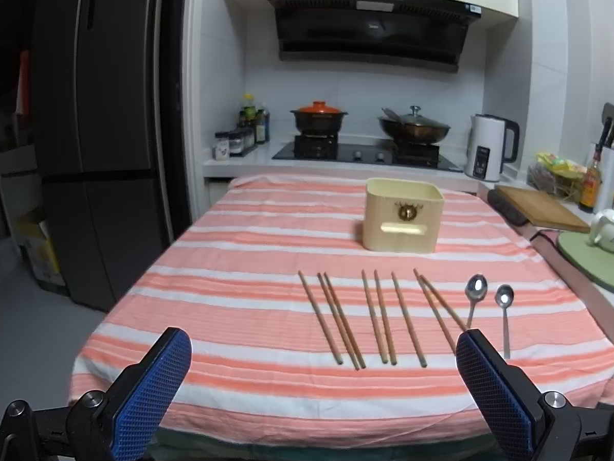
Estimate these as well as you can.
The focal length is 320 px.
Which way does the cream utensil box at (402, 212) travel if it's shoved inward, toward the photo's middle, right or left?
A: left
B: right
A
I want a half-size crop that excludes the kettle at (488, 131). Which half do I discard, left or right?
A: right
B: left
A
